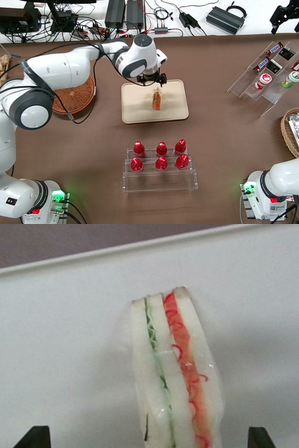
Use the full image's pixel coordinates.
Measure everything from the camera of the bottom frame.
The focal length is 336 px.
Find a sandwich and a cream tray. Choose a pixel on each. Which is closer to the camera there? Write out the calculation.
Sandwich: at (176, 394), depth ≈ 21.5 cm
Cream tray: at (27, 337), depth ≈ 26.9 cm
Comparison: 21.5 < 26.9
Closer: sandwich
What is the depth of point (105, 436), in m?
0.282
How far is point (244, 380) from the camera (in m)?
0.291
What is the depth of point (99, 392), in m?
0.279
